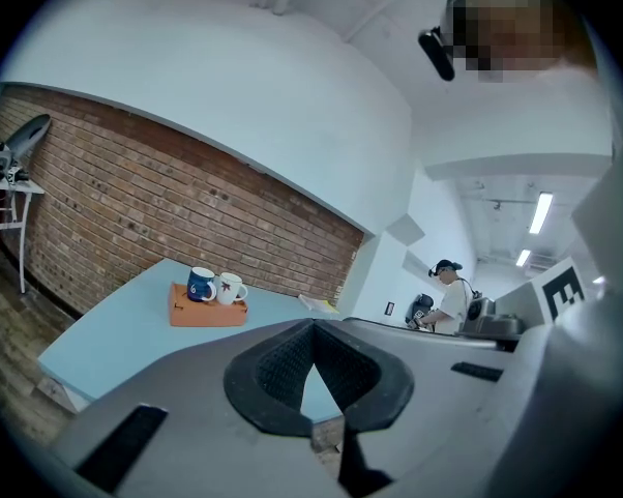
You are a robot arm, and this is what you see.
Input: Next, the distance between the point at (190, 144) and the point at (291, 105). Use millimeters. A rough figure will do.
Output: 613
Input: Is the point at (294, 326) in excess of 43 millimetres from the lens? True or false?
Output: true
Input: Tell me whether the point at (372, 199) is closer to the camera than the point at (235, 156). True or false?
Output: false
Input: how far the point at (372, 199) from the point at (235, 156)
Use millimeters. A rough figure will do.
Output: 943
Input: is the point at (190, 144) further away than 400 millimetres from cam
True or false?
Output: true
